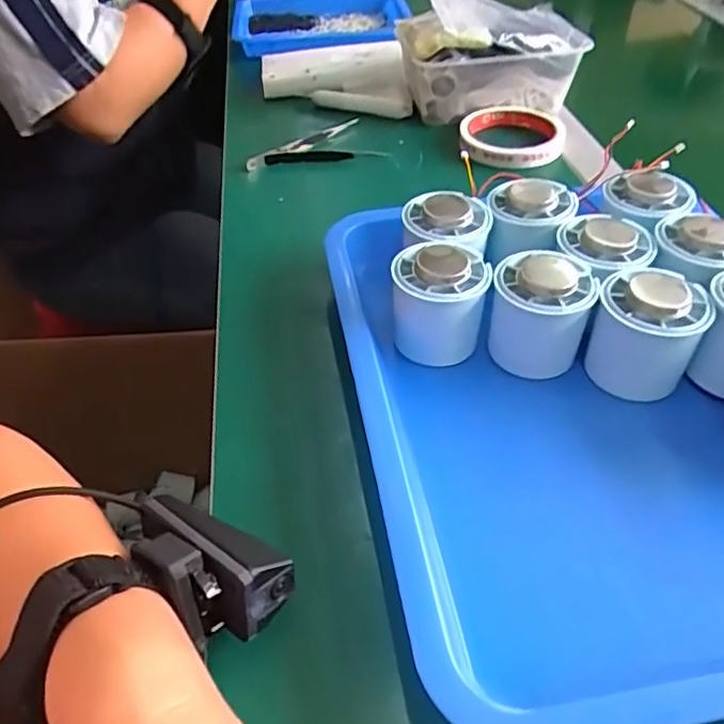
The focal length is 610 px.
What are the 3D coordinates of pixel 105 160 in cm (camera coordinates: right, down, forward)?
(-32.6, -25.5, 77.6)

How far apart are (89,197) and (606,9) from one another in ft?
3.17

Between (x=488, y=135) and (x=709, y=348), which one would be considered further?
(x=488, y=135)

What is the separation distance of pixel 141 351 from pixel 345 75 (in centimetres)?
42.7

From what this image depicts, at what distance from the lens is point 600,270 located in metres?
0.34

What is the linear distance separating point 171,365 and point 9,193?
314 millimetres

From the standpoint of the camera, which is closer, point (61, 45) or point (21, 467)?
point (21, 467)

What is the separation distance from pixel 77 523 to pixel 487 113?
49.1 centimetres

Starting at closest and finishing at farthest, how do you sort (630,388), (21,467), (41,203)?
(21,467) < (630,388) < (41,203)

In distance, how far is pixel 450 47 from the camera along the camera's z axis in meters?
0.53

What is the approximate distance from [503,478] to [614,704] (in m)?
0.17

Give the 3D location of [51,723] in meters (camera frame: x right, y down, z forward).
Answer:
(-0.100, 0.116, 0.197)

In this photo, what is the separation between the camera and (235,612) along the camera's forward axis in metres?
0.23

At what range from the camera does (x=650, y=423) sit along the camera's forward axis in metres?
0.34

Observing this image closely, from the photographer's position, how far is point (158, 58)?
1.988 feet

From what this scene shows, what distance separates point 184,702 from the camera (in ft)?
0.57

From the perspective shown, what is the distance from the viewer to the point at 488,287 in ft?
1.09

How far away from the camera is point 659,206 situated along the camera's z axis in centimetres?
37.7

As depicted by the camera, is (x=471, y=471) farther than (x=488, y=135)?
No

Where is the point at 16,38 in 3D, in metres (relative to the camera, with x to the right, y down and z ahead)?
(-0.307, -0.287, 0.542)

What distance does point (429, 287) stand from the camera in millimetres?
328

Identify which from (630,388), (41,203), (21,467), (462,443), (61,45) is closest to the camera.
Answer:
(21,467)

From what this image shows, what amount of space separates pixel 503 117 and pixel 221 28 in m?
0.33
